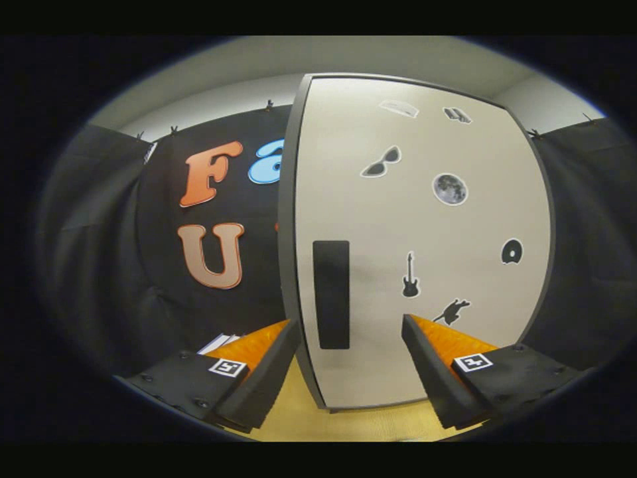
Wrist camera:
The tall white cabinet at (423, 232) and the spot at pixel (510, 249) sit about 153 mm from each other.
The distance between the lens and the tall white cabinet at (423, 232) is 228 mm.
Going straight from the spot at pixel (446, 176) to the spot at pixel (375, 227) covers 115 mm.
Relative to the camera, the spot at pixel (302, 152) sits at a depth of 235 mm.
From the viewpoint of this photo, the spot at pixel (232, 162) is 783 mm away.
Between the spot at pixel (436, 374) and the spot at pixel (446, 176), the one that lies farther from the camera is the spot at pixel (446, 176).
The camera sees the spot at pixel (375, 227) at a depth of 233 mm.
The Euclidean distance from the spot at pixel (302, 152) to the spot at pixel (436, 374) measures 260 mm.
